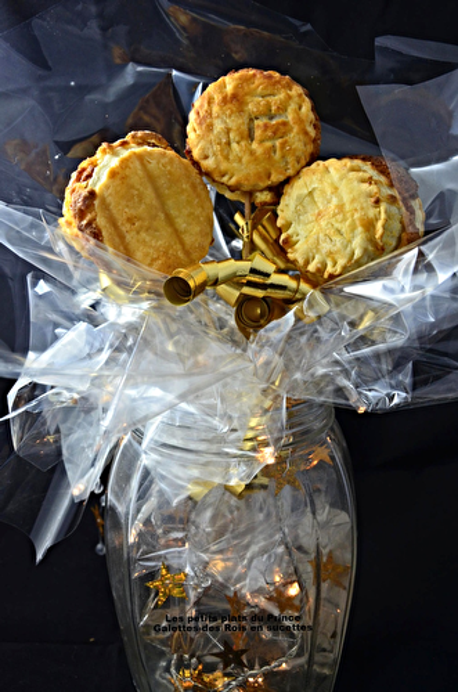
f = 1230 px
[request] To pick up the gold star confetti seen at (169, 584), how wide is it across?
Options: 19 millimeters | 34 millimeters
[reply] 19 millimeters
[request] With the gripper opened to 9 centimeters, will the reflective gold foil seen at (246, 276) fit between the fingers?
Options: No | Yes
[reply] Yes
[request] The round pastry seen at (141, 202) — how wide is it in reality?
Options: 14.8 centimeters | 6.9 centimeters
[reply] 6.9 centimeters
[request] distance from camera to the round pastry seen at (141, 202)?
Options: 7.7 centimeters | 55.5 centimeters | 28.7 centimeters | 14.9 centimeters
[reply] 55.5 centimeters
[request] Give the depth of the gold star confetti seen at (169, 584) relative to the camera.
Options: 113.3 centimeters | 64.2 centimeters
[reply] 64.2 centimeters
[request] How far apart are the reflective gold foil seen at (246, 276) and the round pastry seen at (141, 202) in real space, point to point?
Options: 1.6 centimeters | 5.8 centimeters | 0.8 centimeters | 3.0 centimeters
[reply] 5.8 centimeters
